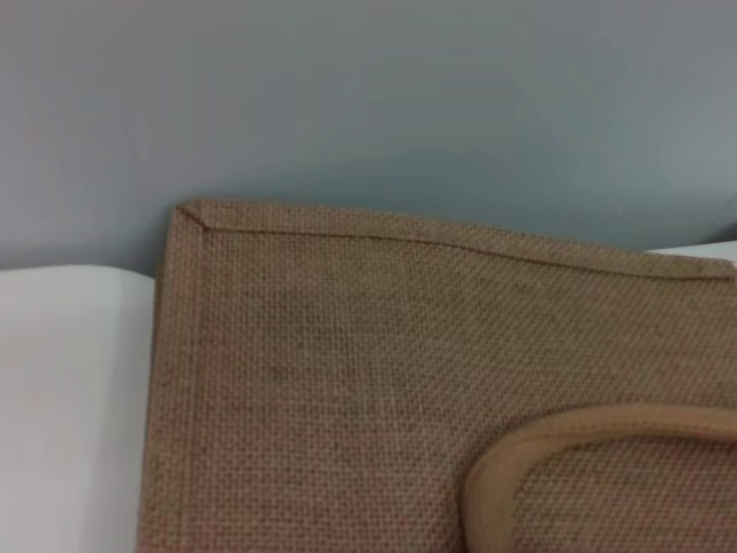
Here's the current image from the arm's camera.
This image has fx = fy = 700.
Judging by eye, point x=408, y=98 is 27.7 cm from the camera.
The range from the camera to the handle seen at x=576, y=442 is 26.9 cm.
The image puts point x=691, y=422 at a depth of 27.9 cm.
A straight line from point x=408, y=98 to the handle seen at x=576, y=442 would be 14.8 cm long.
The distance between the lens and point x=249, y=235 is 29.0 cm.
Measured in 3D, the distance from point x=531, y=514 to point x=515, y=241 is 12.4 cm.
Comparing how far point x=531, y=514 and point x=515, y=241 are from the camera, the farther is point x=515, y=241.
